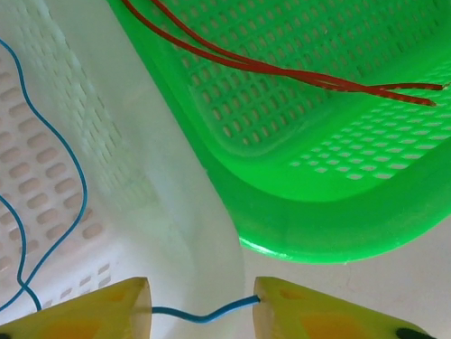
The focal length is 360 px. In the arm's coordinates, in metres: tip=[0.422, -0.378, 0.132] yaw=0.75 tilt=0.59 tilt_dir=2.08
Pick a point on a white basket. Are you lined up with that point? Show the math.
White basket: at (142, 155)
Spot straight below the gripper: (199, 291)
Offset right in the picture ≈ -0.016 m
Offset up in the picture ≈ 0.039 m
Picture right, in the arm's axes = (cos(yaw), sin(yaw)) = (cos(0.75), sin(0.75)) = (0.732, 0.682)
Picture up, in the arm's axes = (-sin(yaw), cos(yaw)) = (-0.682, 0.732)
Move = offset right × picture right + offset up × picture up = -0.016 × (0.732, 0.682) + 0.039 × (-0.682, 0.732) = (-0.038, 0.018) m
Target = tip + move = (0.422, -0.378) + (-0.038, 0.018) = (0.384, -0.360) m
Distance to move = √((-0.038)² + 0.018²) = 0.042 m
Lined up (within 0.02 m)? 0.042 ≥ 0.02, so no
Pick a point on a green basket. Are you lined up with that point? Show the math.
Green basket: at (331, 228)
Spot straight below the gripper: (199, 291)
Offset right in the picture ≈ 0.045 m
Offset up in the picture ≈ 0.016 m
Picture right, in the arm's axes = (cos(yaw), sin(yaw)) = (cos(0.75), sin(0.75)) = (0.732, 0.682)
Picture up, in the arm's axes = (-sin(yaw), cos(yaw)) = (-0.682, 0.732)
Move = offset right × picture right + offset up × picture up = 0.045 × (0.732, 0.682) + 0.016 × (-0.682, 0.732) = (0.022, 0.042) m
Target = tip + move = (0.422, -0.378) + (0.022, 0.042) = (0.444, -0.336) m
Distance to move = √(0.022² + 0.042²) = 0.047 m
Lined up (within 0.02 m)? 0.047 ≥ 0.02, so no
